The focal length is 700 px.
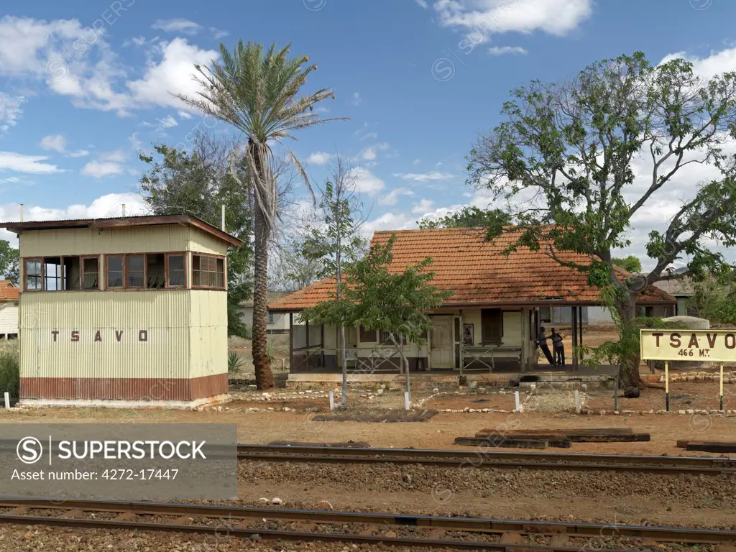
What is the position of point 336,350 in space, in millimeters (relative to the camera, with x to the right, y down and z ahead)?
(-1194, 2840, 26750)

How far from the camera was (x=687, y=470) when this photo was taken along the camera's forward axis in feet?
34.6

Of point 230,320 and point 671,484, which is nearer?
point 671,484

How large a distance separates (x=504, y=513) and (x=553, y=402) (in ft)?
35.4

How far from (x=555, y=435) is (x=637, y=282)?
10.0 meters

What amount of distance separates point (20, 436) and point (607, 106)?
58.1ft

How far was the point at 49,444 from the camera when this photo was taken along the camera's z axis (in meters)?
13.9

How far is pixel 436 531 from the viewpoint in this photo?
823cm

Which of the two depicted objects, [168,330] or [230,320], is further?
[230,320]

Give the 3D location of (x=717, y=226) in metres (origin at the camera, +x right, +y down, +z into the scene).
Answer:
(9.96, -1.42, 19.97)

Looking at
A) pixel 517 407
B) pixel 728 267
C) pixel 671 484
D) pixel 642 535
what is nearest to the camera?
pixel 642 535

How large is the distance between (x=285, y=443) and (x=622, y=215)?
12447 mm

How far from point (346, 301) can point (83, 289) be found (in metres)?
8.00

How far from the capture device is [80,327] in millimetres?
20578

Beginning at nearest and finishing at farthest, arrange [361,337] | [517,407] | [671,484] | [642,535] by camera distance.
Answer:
[642,535] → [671,484] → [517,407] → [361,337]

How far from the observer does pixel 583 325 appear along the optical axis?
53.0 meters

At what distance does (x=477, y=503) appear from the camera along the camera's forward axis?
9602mm

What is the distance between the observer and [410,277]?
1877 cm

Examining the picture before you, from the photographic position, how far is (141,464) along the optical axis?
1243 centimetres

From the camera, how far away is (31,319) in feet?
69.1

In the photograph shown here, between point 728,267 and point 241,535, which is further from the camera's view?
point 728,267

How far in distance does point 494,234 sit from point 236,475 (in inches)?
546

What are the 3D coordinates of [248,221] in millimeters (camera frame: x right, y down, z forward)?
(-5329, -2416, 31203)
